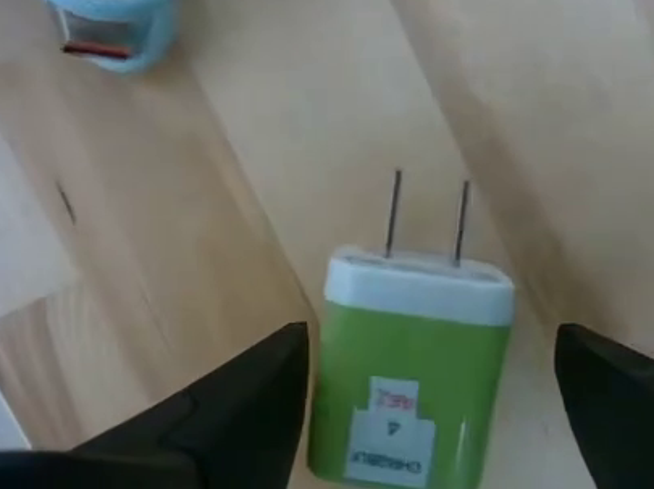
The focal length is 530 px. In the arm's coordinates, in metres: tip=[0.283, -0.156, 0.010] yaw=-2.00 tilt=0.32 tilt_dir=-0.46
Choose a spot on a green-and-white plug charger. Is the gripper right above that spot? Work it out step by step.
Green-and-white plug charger: at (407, 383)
Spot straight below the gripper: (435, 347)
Error right in the image ~ -0.007 m
Error up in the image ~ -0.003 m
Image right, in the arm's axes = (cos(yaw), sin(yaw)) = (cos(-2.00), sin(-2.00)) = (-0.416, -0.909)
Image up, in the arm's axes = (-sin(yaw), cos(yaw)) = (0.909, -0.416)
Move = error right * image right + error up * image up = -0.007 * (-0.416, -0.909) + (-0.003) * (0.909, -0.416) = (0.000, 0.008) m
New position = tip + move = (0.283, -0.156) + (0.000, 0.008) = (0.283, -0.148) m
Distance to move = sqrt(0.000**2 + 0.008**2) = 0.008 m
Lined up (within 0.02 m)? 0.008 < 0.02, so yes
